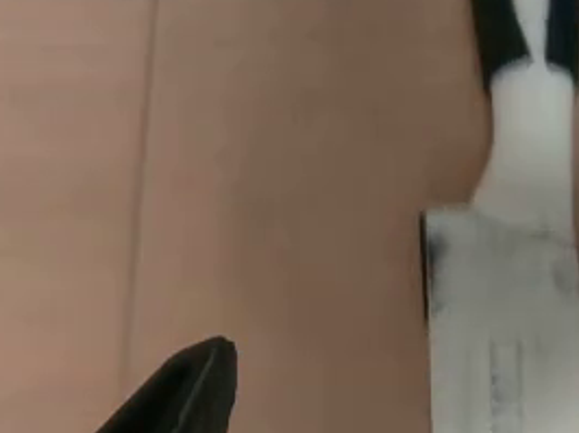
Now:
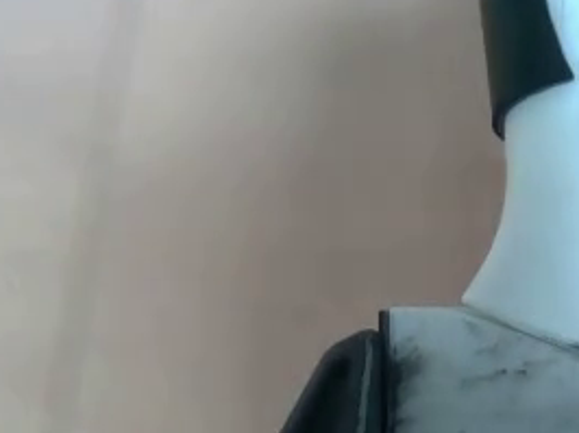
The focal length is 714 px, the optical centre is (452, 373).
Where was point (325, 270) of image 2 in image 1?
[356, 109]
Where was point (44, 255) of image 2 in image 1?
[97, 88]
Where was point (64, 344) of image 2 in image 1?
[123, 171]
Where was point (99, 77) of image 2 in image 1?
out of view
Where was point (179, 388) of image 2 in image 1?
[229, 213]
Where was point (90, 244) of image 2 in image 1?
[139, 78]
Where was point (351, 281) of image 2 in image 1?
[380, 119]
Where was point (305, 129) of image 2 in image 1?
out of view
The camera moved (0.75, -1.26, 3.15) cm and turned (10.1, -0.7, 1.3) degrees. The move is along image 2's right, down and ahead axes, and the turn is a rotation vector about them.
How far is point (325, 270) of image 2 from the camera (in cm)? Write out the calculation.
Match in image 1: (356, 109)
Lens distortion: small
Without the rotation = (356, 109) rotated by (-10.1, 0.7, -1.3) degrees = (365, 247)
Parallax in x = 365 − 325 = 40 px
Pixels from centre = 365 − 452 = -87 px
Depth = (focal length × move right − pixels from centre × move ahead) ÷ parallax = (714 × 0.75 − (-87) × 3.15) ÷ 40 = (535.5 − (-274.05)) ÷ 40 = 809.55 ÷ 40 = 20.2 cm
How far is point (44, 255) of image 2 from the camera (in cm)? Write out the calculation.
Match in image 1: (97, 88)
Lens distortion: small
Without the rotation = (97, 88) rotated by (-10.1, 0.7, -1.3) degrees = (121, 234)
Parallax in x = 121 − 44 = 77 px
Pixels from centre = 121 − 452 = -331 px
Depth = (focal length × move right − pixels from centre × move ahead) ÷ parallax = (714 × 0.75 − (-331) × 3.15) ÷ 77 = (535.5 − (-1042.65)) ÷ 77 = 1578.15 ÷ 77 = 20.5 cm
